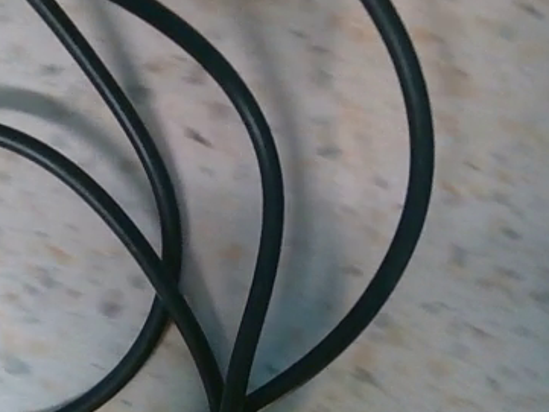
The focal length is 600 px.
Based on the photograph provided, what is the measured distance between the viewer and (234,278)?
0.309ft

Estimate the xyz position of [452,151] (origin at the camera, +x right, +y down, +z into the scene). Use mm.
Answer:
(28, -8, 98)

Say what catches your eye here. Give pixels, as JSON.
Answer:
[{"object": "thin black rubber-sheathed cable", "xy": [272, 201]}]

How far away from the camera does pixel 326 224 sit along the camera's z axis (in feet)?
0.314

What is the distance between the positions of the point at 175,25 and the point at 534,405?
0.080 meters

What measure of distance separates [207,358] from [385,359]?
0.028 metres

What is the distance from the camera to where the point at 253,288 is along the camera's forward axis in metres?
0.088

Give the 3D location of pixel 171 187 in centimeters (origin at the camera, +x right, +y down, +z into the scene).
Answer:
(-1.6, -0.3, 9.3)

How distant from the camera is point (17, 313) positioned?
9.2 centimetres

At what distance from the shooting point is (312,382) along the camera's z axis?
0.094 m

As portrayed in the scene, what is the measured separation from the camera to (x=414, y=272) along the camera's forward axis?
0.314 feet

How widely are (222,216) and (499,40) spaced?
0.170 ft

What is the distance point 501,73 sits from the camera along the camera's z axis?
9.9 cm

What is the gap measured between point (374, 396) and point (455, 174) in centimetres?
3.7

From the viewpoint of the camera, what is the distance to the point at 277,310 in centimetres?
9.4
